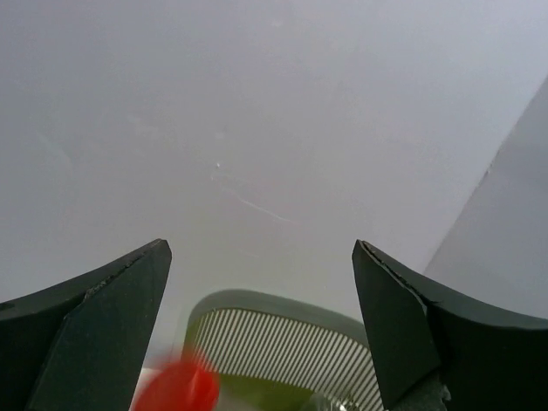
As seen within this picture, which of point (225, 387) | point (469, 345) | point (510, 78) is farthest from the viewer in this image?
point (510, 78)

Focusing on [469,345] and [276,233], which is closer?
[469,345]

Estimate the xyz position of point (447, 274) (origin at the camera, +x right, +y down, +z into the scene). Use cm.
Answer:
(29.3, 11.6, 57.0)

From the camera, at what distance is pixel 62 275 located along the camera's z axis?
0.507 meters

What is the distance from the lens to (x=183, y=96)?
445 millimetres

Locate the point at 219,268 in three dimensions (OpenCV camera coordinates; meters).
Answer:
(-0.087, 0.100, 0.546)

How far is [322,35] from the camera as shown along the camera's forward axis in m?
0.448

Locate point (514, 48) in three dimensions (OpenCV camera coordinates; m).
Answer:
(0.353, -0.230, 0.498)

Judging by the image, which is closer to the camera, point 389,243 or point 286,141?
point 286,141

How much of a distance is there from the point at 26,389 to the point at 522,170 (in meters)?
0.615

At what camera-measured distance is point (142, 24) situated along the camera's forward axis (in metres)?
0.411

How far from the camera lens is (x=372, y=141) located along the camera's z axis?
511 millimetres

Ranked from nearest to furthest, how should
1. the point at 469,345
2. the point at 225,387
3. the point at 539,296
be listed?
the point at 469,345, the point at 225,387, the point at 539,296

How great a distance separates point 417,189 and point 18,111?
22.53 inches

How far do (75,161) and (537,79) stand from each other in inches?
27.07

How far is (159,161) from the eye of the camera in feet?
1.539

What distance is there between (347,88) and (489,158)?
10.93 inches

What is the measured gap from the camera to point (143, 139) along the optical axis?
1.494ft

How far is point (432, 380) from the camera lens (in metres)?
0.076

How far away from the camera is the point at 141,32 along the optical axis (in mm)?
413

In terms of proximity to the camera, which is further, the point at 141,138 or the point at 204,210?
the point at 204,210

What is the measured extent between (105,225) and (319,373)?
353 millimetres

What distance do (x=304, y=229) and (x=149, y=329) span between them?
43.0 cm
